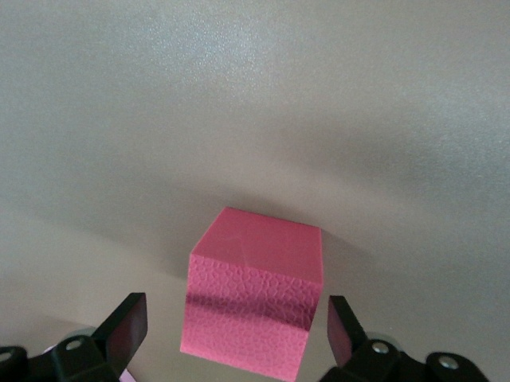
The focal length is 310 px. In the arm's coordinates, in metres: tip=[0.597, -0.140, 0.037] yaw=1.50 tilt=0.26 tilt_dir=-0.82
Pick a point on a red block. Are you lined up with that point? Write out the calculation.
Red block: pixel (255, 307)
Where the gripper would land: (238, 311)
Offset right in the image ≈ 0.013 m
Offset up in the image ≈ 0.016 m
Image right, in the arm's axes = (cos(yaw), sin(yaw)) = (cos(1.50), sin(1.50)) = (0.071, 0.997)
Image up, in the arm's axes = (-sin(yaw), cos(yaw)) = (-0.997, 0.071)
Move = offset right · image right + offset up · image up = 0.013 · (0.071, 0.997) + 0.016 · (-0.997, 0.071) = (-0.015, 0.014) m
Target = tip + move = (0.597, -0.140) + (-0.015, 0.014) = (0.582, -0.126) m
Length of the move = √((-0.015)² + 0.014²) = 0.021 m
Lined up (within 0.02 m)? 0.021 ≥ 0.02, so no
